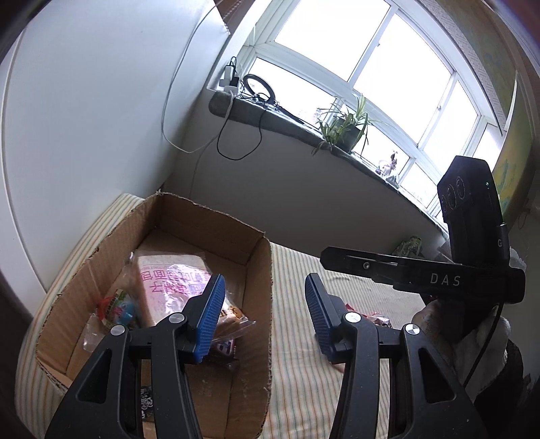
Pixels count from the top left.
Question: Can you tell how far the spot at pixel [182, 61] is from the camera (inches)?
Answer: Roughly 11.3 in.

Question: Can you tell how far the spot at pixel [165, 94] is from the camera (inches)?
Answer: Roughly 12.3 in.

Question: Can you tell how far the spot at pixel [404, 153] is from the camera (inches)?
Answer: Roughly 57.6 in.

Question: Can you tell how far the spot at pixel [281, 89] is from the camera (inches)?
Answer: Roughly 46.5 in.

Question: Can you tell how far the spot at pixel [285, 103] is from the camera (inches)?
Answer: Roughly 48.5 in.

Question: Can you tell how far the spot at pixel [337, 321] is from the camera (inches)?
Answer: Roughly 3.0 in.

